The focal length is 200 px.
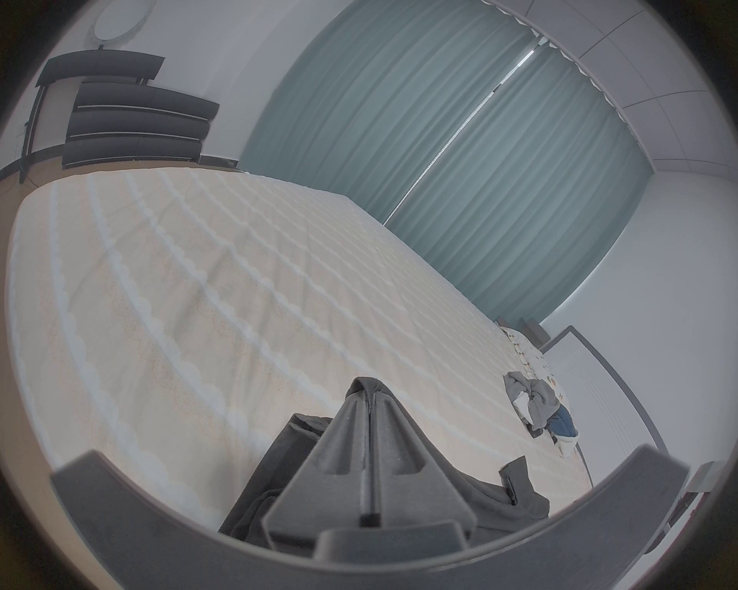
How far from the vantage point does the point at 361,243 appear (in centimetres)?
67.8

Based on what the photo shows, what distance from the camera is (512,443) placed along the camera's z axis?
1.102 ft

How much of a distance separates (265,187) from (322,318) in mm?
509

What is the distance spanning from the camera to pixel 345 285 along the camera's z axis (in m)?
0.399

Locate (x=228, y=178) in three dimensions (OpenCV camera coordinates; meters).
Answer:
(-0.375, -0.312, 0.420)

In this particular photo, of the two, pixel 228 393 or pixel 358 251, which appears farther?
pixel 358 251

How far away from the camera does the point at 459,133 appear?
3.704ft

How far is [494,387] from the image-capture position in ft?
1.628

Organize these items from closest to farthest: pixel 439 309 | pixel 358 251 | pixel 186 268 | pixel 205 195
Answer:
pixel 186 268
pixel 205 195
pixel 358 251
pixel 439 309

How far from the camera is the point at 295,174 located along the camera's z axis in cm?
152.5

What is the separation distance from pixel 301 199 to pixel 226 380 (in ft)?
2.207

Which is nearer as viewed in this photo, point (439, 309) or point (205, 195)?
point (205, 195)

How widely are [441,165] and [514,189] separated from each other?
0.590 meters

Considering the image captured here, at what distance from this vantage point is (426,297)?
2.255 feet

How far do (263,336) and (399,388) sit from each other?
0.203 meters

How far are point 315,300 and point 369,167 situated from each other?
1464 millimetres

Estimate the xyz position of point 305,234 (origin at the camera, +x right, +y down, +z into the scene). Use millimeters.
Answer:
(-151, -145, 456)

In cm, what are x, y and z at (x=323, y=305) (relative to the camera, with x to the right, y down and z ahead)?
(-7.1, 1.7, 31.2)

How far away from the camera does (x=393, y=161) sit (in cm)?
132.8

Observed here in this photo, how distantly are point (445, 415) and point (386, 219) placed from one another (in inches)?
56.94

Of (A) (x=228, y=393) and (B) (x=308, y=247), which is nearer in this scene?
(A) (x=228, y=393)

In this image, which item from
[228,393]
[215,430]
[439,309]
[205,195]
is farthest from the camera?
[439,309]

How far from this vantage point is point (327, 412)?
188 mm
